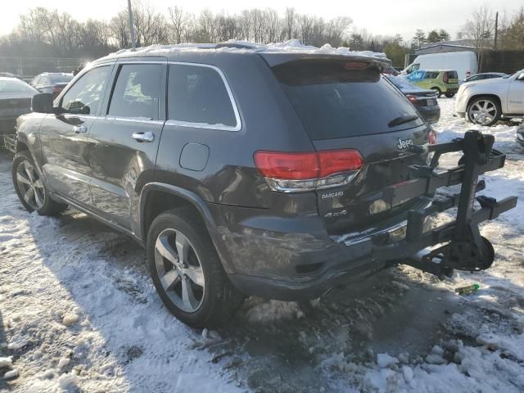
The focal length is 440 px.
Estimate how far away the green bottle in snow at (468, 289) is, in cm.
346.7
